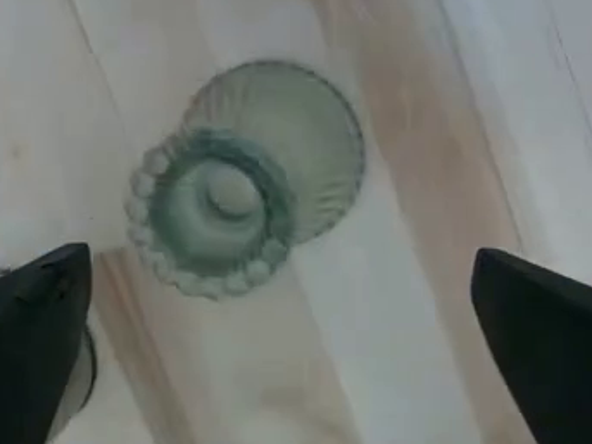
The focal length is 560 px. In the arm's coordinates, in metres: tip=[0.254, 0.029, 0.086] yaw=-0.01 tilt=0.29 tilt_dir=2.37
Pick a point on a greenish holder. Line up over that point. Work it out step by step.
Greenish holder: at (240, 180)
Spot straight below the gripper: (297, 241)
Gap right in the image ≈ -0.013 m
Gap up in the image ≈ 0.014 m
Image right, in the arm's axes = (cos(yaw), sin(yaw)) = (cos(-0.01), sin(-0.01)) = (1.000, -0.010)
Image up, in the arm's axes = (-sin(yaw), cos(yaw)) = (0.010, 1.000)
Move = gap right * image right + gap up * image up = -0.013 * (1.000, -0.010) + 0.014 * (0.010, 1.000) = (-0.013, 0.014) m
New position = tip + move = (0.254, 0.029) + (-0.013, 0.014) = (0.241, 0.043) m
Distance to move = sqrt((-0.013)^2 + 0.014^2) = 0.019 m
Already lined up (within 0.02 m)? 0.019 < 0.02, so yes
